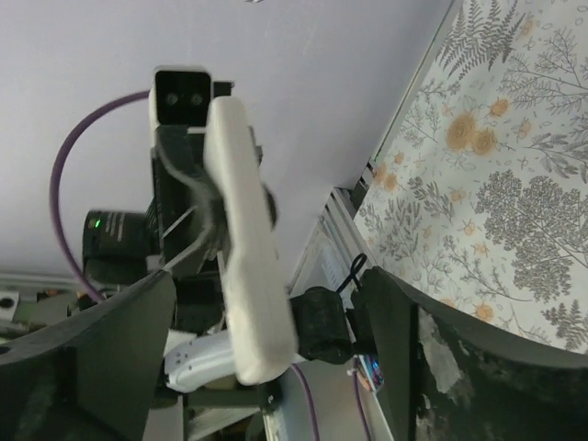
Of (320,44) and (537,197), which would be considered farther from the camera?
(320,44)

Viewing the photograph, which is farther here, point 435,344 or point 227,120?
point 227,120

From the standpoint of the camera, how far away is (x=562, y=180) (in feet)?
1.196

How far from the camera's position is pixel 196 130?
0.942 ft

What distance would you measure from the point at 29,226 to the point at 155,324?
2.353 ft

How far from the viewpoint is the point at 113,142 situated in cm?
62.7

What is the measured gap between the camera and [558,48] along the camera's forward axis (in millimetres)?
386

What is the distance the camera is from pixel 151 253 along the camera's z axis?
1.028ft

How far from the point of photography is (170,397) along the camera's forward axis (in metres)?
0.533

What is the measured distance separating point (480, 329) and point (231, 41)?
1.897 ft

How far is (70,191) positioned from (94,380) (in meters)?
0.686

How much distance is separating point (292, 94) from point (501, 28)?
30.1cm

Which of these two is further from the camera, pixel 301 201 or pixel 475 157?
pixel 301 201

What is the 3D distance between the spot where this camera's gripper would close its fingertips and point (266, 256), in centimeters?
0.8

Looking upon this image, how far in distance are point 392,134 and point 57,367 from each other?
62.3 cm

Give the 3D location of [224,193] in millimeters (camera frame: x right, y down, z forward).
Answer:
(-30, -12, 170)

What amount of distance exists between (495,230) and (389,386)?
35.3 cm

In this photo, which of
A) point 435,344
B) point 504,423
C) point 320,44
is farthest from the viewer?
point 320,44

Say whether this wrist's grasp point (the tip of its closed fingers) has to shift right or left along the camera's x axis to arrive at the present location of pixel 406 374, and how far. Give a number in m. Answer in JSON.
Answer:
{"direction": "right", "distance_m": 0.038}

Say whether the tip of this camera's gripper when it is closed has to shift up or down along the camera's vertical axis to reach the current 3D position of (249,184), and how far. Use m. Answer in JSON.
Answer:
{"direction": "up", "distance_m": 0.036}

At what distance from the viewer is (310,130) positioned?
0.692m

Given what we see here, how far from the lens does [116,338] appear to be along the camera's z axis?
0.090 meters

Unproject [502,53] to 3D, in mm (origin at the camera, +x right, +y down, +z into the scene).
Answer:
(227, -183, 447)

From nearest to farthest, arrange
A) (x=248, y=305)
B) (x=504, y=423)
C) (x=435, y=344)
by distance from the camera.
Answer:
(x=504, y=423) → (x=435, y=344) → (x=248, y=305)

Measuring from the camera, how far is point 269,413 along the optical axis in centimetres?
91.6

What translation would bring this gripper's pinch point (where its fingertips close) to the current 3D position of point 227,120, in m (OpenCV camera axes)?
(-0.022, -0.066, 0.036)

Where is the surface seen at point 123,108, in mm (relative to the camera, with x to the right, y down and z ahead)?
(-262, -172, 597)
